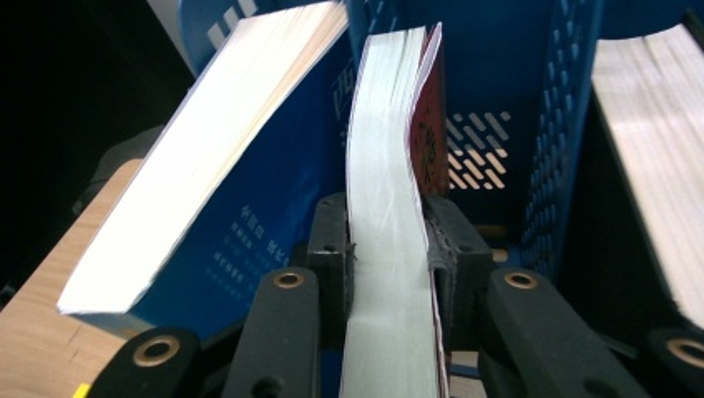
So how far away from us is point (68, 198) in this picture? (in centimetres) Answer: Looks like 148.1 centimetres.
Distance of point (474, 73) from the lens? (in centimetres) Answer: 23.5 centimetres, roughly.
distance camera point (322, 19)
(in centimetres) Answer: I'd say 17.3 centimetres.
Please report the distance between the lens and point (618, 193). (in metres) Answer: Estimated at 0.116 metres.
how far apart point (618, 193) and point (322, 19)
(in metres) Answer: That's roughly 0.143 metres.
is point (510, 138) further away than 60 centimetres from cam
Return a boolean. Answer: False
